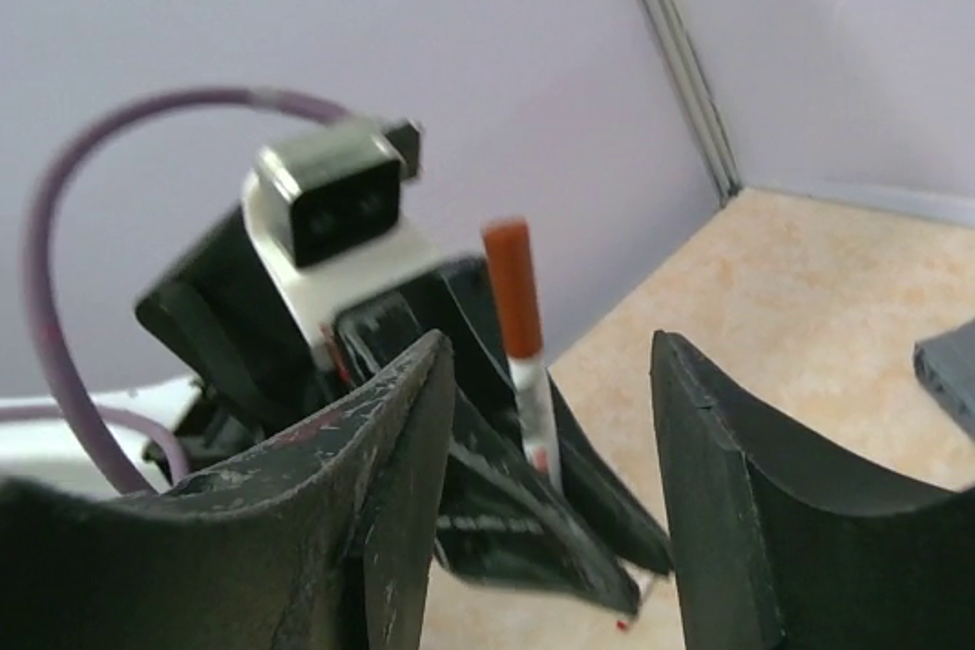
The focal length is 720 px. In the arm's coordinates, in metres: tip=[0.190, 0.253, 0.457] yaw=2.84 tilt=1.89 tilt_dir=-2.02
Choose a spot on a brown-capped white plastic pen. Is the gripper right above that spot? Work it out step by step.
Brown-capped white plastic pen: pixel (506, 240)
Where the gripper would land: below the picture
Gap right in the picture ≈ -0.011 m
Gap up in the picture ≈ 0.038 m
Picture right, in the arm's axes = (cos(yaw), sin(yaw)) = (cos(2.84), sin(2.84)) = (-0.955, 0.297)
Picture up, in the arm's axes = (-sin(yaw), cos(yaw)) = (-0.297, -0.955)
Move = gap right · picture right + gap up · picture up = -0.011 · (-0.955, 0.297) + 0.038 · (-0.297, -0.955) = (-0.001, -0.040) m
New position = tip + move = (0.190, 0.253) + (-0.001, -0.040) = (0.189, 0.213) m
Length of the move = √((-0.001)² + (-0.040)²) = 0.040 m
Lined up (within 0.02 m)? 0.040 ≥ 0.02, so no
